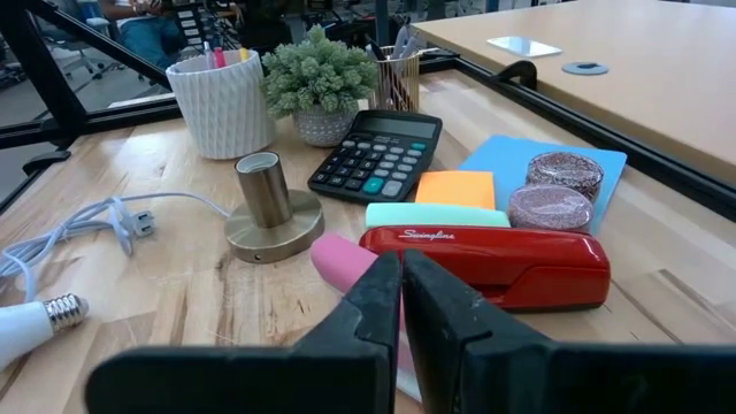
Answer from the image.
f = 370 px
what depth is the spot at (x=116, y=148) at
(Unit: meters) Roughly 0.590 m from the viewpoint.
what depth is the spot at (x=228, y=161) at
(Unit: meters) Roughly 0.514 m from the viewpoint.
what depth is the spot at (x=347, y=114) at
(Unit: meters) Roughly 0.476 m from the viewpoint.
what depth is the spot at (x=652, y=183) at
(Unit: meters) Roughly 0.384 m from the viewpoint.
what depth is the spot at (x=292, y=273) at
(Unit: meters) Roughly 0.326 m from the viewpoint.
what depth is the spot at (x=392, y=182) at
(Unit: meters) Roughly 0.395 m from the viewpoint.
